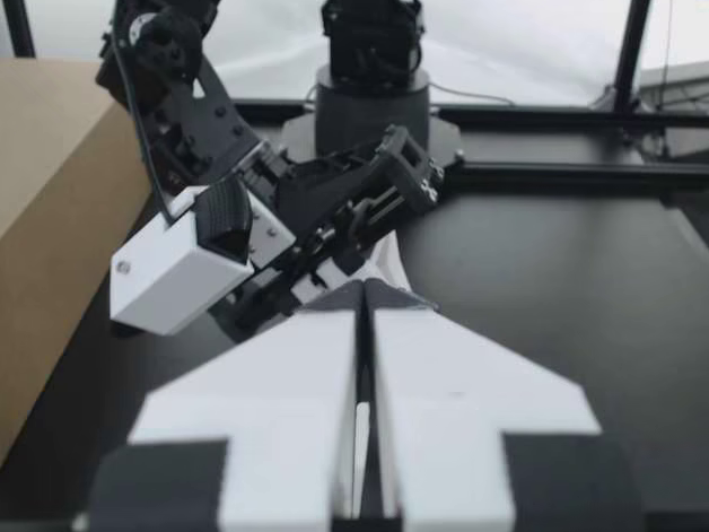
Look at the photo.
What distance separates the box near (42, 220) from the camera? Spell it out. four hundred ninety-three millimetres
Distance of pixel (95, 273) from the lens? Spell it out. five hundred ninety-five millimetres
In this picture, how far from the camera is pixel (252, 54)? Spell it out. one thousand forty-nine millimetres
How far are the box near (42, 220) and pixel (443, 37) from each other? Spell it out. six hundred eighty-eight millimetres
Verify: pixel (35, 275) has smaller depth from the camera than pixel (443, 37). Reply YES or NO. YES
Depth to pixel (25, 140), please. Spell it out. five hundred forty-seven millimetres
